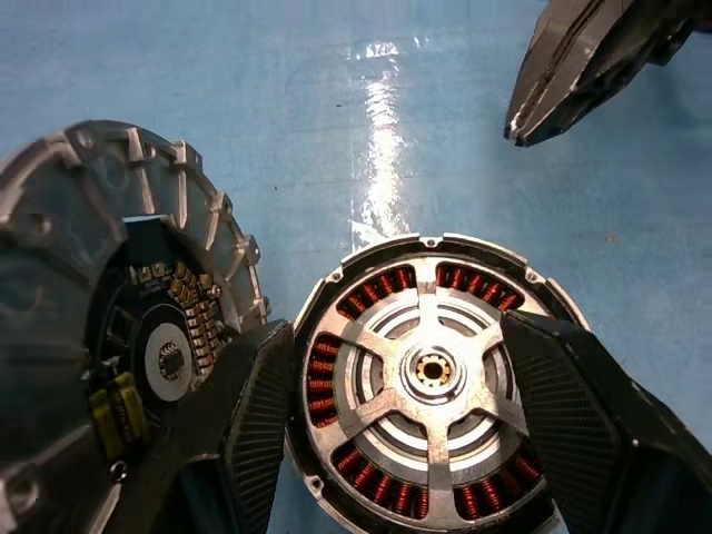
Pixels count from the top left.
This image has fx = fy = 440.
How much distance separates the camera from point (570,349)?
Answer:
3 in
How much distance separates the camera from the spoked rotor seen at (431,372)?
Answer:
5 in
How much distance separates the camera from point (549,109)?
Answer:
5 in
